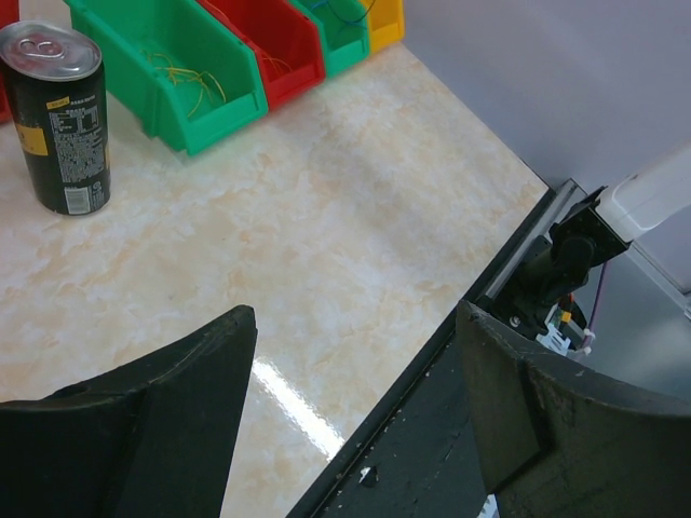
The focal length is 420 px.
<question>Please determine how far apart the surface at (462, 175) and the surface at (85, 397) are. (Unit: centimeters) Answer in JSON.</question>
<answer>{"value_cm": 63.0}</answer>
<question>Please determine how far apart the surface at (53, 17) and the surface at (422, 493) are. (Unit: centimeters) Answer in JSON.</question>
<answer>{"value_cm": 61.9}</answer>
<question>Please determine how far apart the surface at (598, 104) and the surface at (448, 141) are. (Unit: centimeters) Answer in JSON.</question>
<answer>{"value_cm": 26.2}</answer>
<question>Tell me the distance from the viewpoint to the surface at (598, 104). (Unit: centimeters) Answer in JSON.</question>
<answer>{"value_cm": 68.8}</answer>
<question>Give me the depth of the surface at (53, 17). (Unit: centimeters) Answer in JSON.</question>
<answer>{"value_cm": 45.9}</answer>
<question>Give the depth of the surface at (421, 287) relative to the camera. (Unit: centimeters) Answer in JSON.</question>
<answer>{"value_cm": 49.5}</answer>
